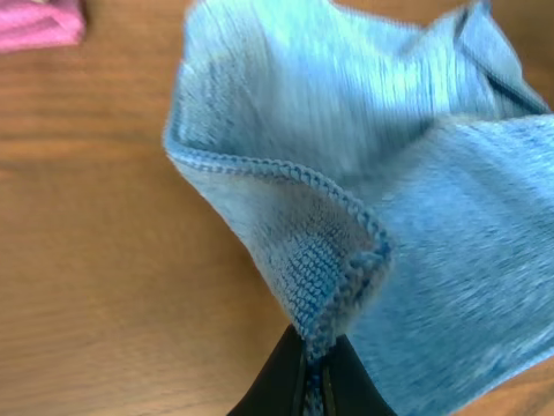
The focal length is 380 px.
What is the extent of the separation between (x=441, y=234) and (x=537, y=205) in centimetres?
7.1

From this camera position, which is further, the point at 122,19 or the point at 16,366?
the point at 122,19

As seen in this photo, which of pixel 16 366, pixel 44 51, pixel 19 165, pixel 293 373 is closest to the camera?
pixel 293 373

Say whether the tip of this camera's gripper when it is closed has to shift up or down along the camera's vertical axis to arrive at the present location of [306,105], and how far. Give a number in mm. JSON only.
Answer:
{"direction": "up", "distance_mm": 98}

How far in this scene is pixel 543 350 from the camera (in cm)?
20.6

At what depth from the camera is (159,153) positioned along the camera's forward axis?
0.775 feet

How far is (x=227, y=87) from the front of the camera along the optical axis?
0.225 m

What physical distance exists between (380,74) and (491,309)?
0.164 metres

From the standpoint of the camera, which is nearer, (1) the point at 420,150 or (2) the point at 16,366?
(2) the point at 16,366

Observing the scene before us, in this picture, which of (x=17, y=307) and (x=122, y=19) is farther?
(x=122, y=19)

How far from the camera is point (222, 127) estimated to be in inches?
8.57

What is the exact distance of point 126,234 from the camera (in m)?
0.218

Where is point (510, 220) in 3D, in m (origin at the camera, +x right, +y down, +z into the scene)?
(0.147, 0.008, 0.223)

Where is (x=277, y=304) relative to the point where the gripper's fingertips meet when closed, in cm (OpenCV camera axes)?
(-0.7, 2.0, 11.5)

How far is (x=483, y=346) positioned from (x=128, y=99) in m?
0.263

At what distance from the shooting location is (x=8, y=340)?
197mm

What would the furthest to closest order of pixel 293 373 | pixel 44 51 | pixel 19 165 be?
pixel 44 51
pixel 19 165
pixel 293 373

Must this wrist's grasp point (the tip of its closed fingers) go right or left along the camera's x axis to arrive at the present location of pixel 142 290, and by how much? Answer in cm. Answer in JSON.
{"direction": "left", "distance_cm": 8.0}

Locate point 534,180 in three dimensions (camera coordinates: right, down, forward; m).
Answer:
(0.168, -0.018, 0.228)

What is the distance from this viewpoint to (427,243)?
0.709 ft

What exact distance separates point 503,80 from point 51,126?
30.1cm

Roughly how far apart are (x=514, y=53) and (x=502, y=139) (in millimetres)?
81

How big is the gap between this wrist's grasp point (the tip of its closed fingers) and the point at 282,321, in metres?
0.116

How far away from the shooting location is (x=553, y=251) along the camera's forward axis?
220 mm

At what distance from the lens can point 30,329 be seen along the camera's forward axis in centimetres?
20.0

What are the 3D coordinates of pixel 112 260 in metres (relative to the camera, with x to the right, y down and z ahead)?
(-0.089, 0.029, 0.213)

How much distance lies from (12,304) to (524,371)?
11.13 inches
